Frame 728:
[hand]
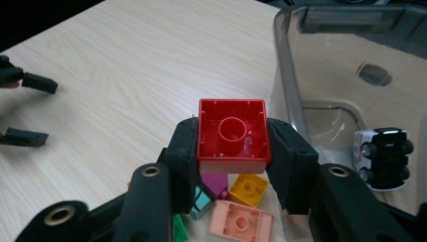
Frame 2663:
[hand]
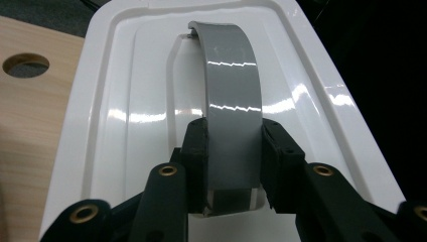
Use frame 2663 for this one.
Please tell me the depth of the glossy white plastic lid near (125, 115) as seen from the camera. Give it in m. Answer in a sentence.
That's 0.168 m.
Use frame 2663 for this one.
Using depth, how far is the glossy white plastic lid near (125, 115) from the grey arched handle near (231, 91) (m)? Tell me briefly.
0.106 m or so.
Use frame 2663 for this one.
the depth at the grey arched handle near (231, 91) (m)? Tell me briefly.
About 0.094 m from the camera.
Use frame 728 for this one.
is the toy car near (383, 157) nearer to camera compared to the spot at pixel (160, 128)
Yes
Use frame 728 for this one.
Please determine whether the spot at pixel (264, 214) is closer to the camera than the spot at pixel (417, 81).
Yes
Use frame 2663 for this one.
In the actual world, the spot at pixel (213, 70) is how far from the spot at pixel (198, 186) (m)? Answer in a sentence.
I get 0.050 m.
